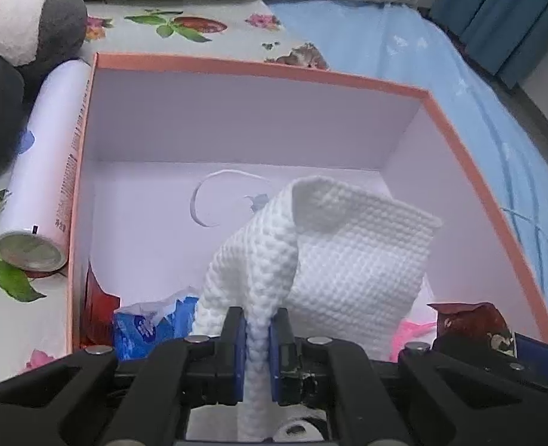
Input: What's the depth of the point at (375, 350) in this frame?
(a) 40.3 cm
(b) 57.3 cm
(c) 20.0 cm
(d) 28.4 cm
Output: c
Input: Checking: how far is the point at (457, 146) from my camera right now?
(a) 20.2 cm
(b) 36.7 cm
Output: b
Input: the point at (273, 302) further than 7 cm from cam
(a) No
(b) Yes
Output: b
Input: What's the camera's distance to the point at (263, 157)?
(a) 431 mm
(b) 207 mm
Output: a
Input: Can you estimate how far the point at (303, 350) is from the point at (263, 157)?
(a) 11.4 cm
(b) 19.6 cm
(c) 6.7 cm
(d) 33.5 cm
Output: d
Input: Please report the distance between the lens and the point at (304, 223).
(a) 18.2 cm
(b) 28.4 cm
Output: a
